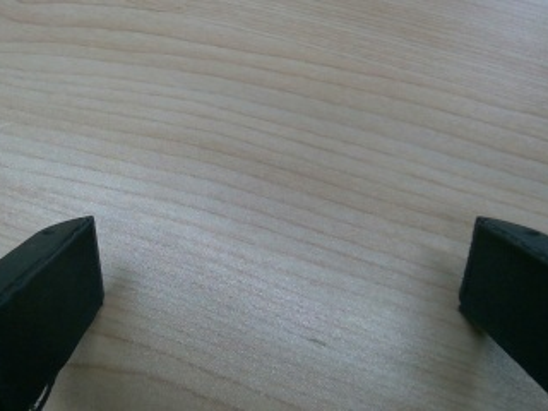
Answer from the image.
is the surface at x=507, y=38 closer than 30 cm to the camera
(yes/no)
Yes
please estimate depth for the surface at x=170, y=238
Somewhere near 10.4 cm.
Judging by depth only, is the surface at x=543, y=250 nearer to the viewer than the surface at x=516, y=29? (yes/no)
Yes
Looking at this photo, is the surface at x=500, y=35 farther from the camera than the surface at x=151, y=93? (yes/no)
Yes
